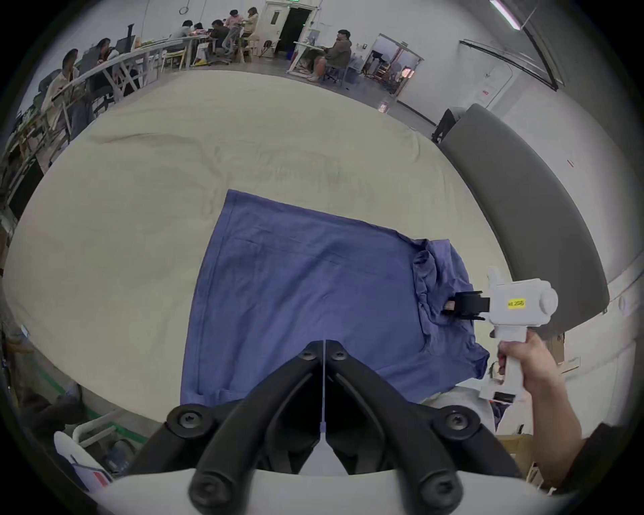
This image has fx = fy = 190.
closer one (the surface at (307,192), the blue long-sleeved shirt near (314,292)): the blue long-sleeved shirt near (314,292)
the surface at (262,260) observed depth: 10.3 in
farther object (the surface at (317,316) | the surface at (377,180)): the surface at (377,180)
